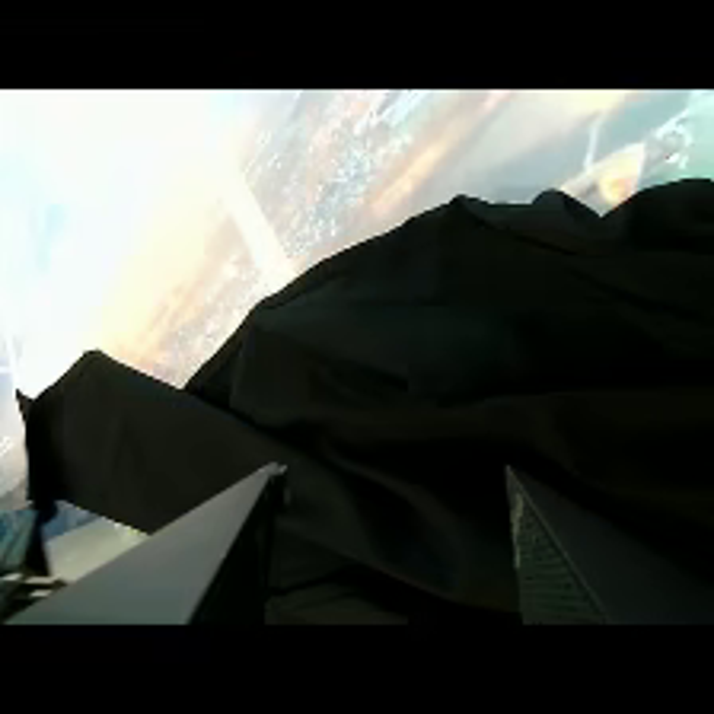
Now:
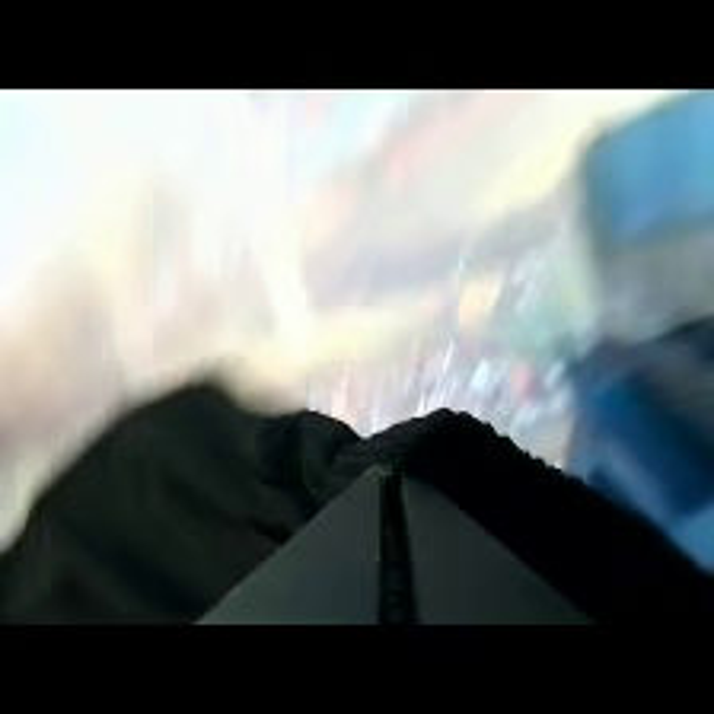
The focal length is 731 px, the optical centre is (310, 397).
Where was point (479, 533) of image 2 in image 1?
on the gripper
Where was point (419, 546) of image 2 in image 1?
on the gripper
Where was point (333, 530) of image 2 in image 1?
on the gripper
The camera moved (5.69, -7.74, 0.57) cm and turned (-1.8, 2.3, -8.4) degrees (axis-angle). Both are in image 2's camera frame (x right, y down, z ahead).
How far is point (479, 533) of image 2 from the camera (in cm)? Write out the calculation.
In image 1: it moves with the camera, so can't triangulate
Depth by eye ≈ 12.8 cm
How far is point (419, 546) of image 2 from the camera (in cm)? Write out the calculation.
In image 1: it moves with the camera, so can't triangulate
Depth by eye ≈ 12.6 cm
